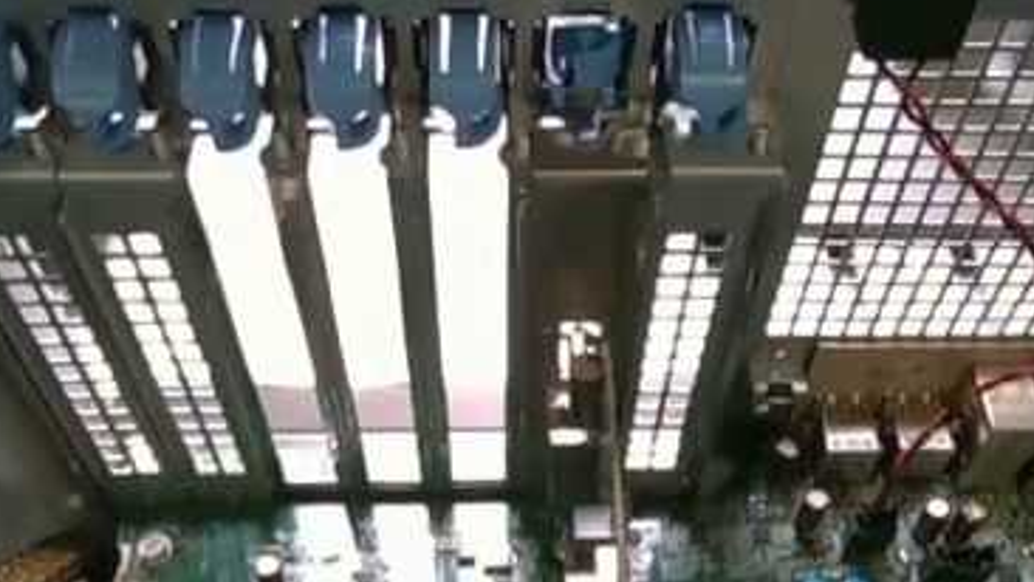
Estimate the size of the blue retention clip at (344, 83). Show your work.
True size: about 2.3 cm
Edges: (336, 6), (352, 149)
Size in the image = sqrt((352 - 336)^2 + (149 - 6)^2) = 144 px
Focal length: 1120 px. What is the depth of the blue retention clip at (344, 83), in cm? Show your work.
Depth = focal length * true size / size in the image = 1120 * 2.3 / 144 = 17.9 cm
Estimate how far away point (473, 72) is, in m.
0.179
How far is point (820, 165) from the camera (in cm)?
21.0
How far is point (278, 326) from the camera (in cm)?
22.2
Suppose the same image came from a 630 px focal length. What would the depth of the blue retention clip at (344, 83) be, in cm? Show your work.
Depth = focal length * true size / size in the image = 630 * 2.3 / 144 = 10.1 cm
